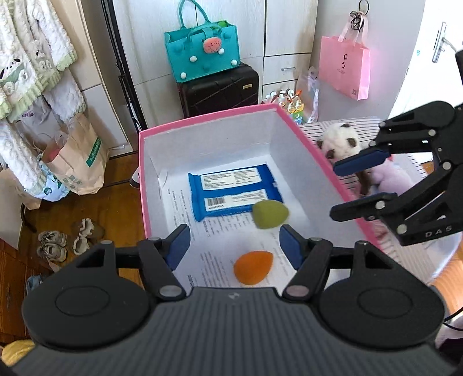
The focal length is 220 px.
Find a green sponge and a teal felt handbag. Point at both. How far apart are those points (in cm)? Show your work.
Green sponge: at (269, 213), depth ≈ 26.4 cm
Teal felt handbag: at (203, 50), depth ≈ 70.6 cm
Gap in the image plane ≈ 55.0 cm
Depth gap = 70.6 − 26.4 = 44.2 cm
Straight-line distance = √(gap in the image plane² + depth gap²) = √(55.0² + 44.2²) = 70.6 cm
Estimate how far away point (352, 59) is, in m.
0.733
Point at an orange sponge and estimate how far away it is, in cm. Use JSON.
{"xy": [253, 267], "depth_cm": 24.3}
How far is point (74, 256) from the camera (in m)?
0.837
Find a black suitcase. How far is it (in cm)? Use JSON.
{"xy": [233, 88], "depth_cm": 84.3}
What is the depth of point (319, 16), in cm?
86.9
